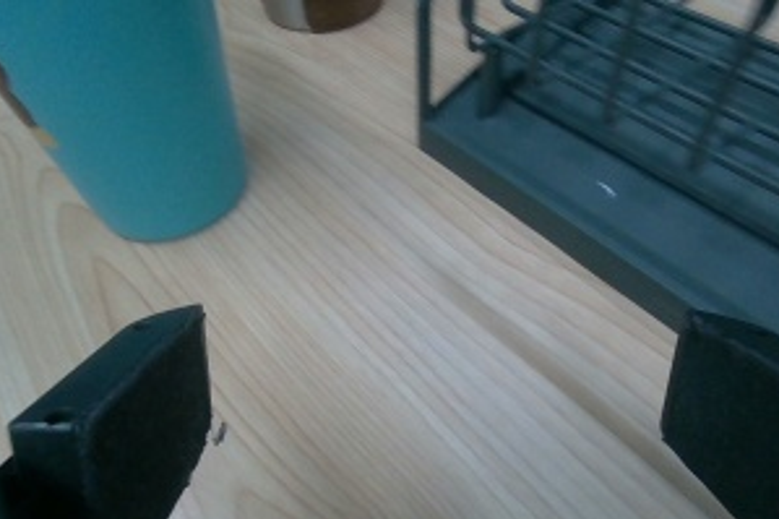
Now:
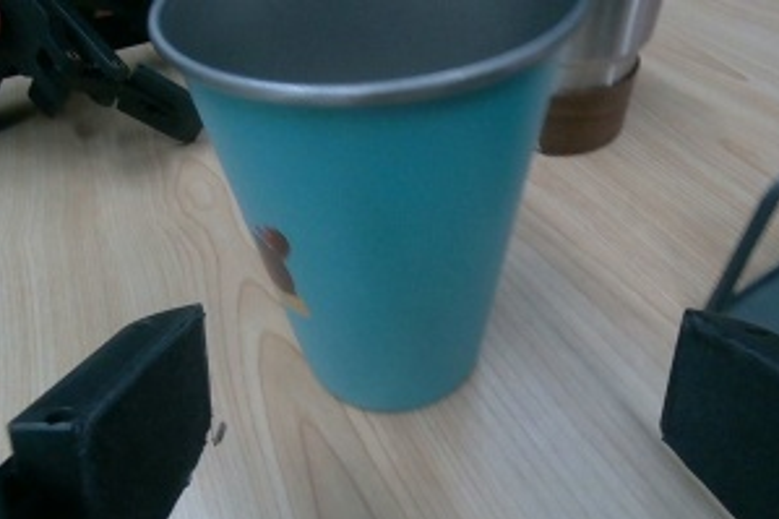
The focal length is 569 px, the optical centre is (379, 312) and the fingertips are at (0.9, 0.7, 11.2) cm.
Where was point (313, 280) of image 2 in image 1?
[49, 105]
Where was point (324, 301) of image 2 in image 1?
[69, 126]
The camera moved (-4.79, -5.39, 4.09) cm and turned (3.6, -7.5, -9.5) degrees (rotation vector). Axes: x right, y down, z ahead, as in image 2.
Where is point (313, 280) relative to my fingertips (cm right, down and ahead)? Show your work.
In image 1: (49, 105)
Lens distortion: small
Without the rotation = (49, 105) rotated by (-3.6, 7.5, 9.5) degrees = (179, 114)
Shift in y = 114 - 280 = -166 px
Pixels from centre = 114 - 312 = -198 px
Depth = (focal length * move down - pixels from centre * move ahead) / shift = (569 * (-5.39) - (-198) * 4.09) / (-166) = (-3066.91 - (-809.82)) / (-166) = -2257.09 / (-166) = 13.6 cm
Right of the camera = (x - centre x) * depth / focal length = (313 - 379) * 13.6 / 569 = -1.6 cm
Down from the camera = (y - centre y) * depth / focal length = (280 - 312) * 13.6 / 569 = -0.8 cm
From the fingertips = (right, down, depth) - fingertips = (-1.6, -0.8, 13.6) - (0.9, 0.7, 11.2) = (-2.5, -1.5, 2.4) cm
Is that point where the fingertips would close? no
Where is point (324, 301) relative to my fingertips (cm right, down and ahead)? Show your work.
In image 1: (69, 126)
Lens distortion: small
Without the rotation = (69, 126) rotated by (-3.6, 7.5, 9.5) degrees = (193, 135)
Shift in y = 135 - 301 = -166 px
Pixels from centre = 135 - 312 = -177 px
Depth = (focal length * move down - pixels from centre * move ahead) / shift = (569 * (-5.39) - (-177) * 4.09) / (-166) = (-3066.91 - (-723.93)) / (-166) = -2342.98 / (-166) = 14.1 cm
Right of the camera = (x - centre x) * depth / focal length = (324 - 379) * 14.1 / 569 = -1.4 cm
Down from the camera = (y - centre y) * depth / focal length = (301 - 312) * 14.1 / 569 = -0.3 cm
From the fingertips = (right, down, depth) - fingertips = (-1.4, -0.3, 14.1) - (0.9, 0.7, 11.2) = (-2.3, -1.0, 2.9) cm
Is that point where the fingertips would close? no
